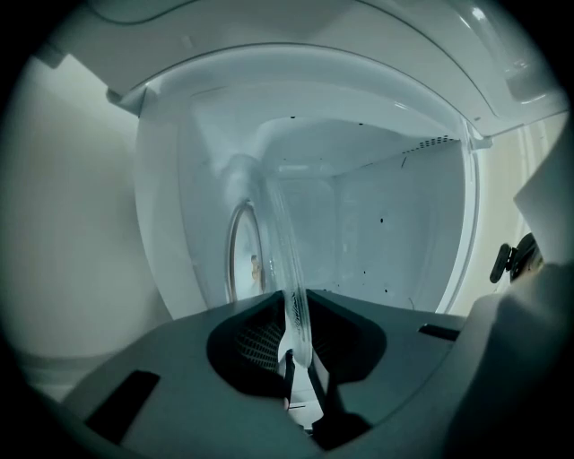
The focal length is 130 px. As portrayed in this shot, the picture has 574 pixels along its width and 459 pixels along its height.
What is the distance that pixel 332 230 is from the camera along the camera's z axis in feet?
0.913

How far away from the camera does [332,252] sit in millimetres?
284

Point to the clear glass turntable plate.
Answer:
[284, 260]

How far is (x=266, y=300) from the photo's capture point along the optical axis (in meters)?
0.082

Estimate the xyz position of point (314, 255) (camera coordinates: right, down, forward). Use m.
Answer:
(0.056, 0.059, 0.283)

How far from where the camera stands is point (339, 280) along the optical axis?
28.8 centimetres

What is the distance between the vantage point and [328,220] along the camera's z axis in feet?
0.904

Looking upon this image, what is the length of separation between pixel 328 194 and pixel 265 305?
0.805ft

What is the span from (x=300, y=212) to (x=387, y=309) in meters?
0.228

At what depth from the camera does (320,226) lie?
0.276m

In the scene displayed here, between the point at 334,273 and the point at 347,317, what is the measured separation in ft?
0.834

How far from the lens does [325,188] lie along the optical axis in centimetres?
26.6

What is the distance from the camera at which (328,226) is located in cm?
27.7

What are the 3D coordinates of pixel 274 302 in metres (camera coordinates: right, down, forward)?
(-0.009, 0.051, 0.085)
